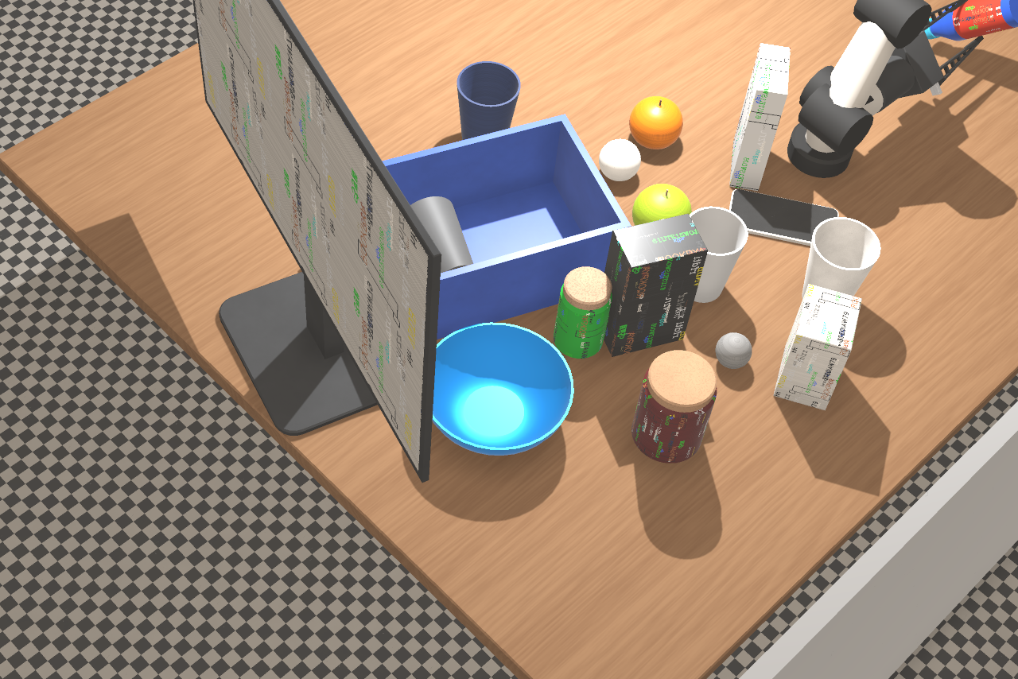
[request] The cup @ [489, 91]: how much farther than the box @ [652, 283]? Measure in m. Reply in plain English.
[reply] That's about 0.27 metres.
[request] What distance is the ball @ [619, 160] from the camera at? Measure in m. Reply in plain English.
[reply] Its depth is about 2.02 metres.
[request] Is pixel [270, 191] at less than 1 metre from the camera?
[reply] No.
[request] camera to pixel [681, 253] distance pls
Measure in m. Reply in plain English.
[reply] Roughly 1.77 metres.
[request] Estimate depth: pixel [545, 409]. Measure in m. Reply in plain English.
[reply] Roughly 1.82 metres from the viewpoint.
[request] What's the distance between the box @ [652, 283] and pixel [545, 409]? Measure in m. Reply in plain English.
[reply] Best guess: 0.20 metres.
